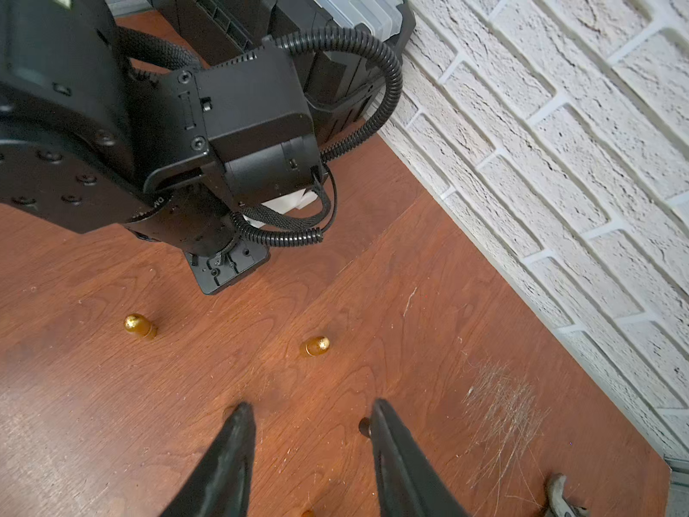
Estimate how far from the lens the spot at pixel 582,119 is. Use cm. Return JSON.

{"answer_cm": 38.9}

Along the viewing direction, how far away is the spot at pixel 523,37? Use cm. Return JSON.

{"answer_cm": 38.0}

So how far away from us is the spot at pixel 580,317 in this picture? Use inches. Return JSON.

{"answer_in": 20.9}

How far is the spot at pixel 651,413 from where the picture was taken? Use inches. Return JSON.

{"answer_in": 21.4}

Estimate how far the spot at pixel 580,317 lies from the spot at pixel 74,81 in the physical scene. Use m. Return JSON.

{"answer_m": 0.674}

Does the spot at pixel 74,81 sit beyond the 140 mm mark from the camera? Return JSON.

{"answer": false}

